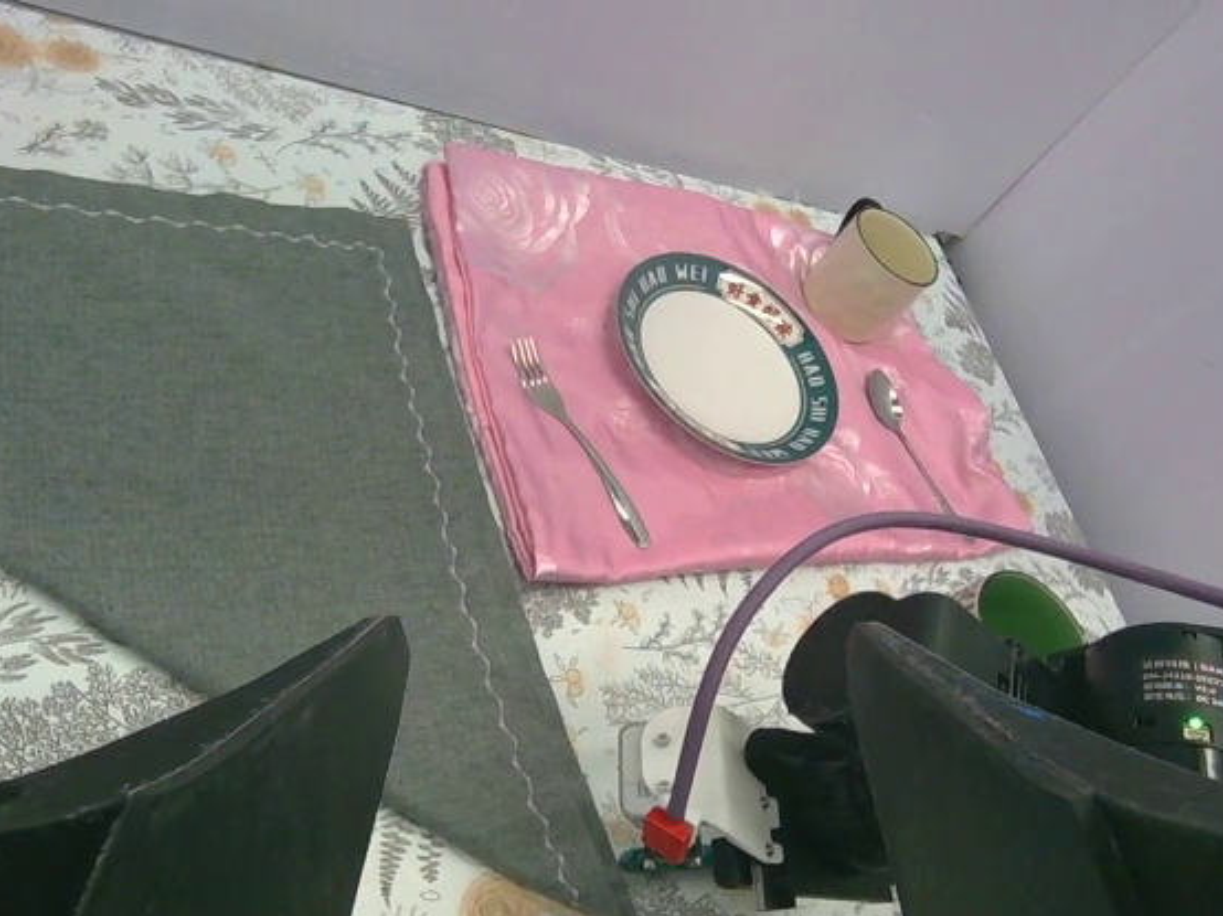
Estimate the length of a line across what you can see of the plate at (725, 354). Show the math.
Actual size ≈ 20.0 cm
Edges: (636, 266), (818, 449)
Apparent size = √((818 − 636)² + (449 − 266)²) = 258 px
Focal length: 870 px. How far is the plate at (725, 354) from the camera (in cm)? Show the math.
Depth = focal length × actual size ÷ apparent size = 870 × 20.0 ÷ 258 = 67.4 cm
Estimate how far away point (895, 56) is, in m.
0.761
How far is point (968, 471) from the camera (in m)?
0.766
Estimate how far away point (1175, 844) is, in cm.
6.1
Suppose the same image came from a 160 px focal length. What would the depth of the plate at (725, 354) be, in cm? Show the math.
Depth = focal length × actual size ÷ apparent size = 160 × 20.0 ÷ 258 = 12.4 cm
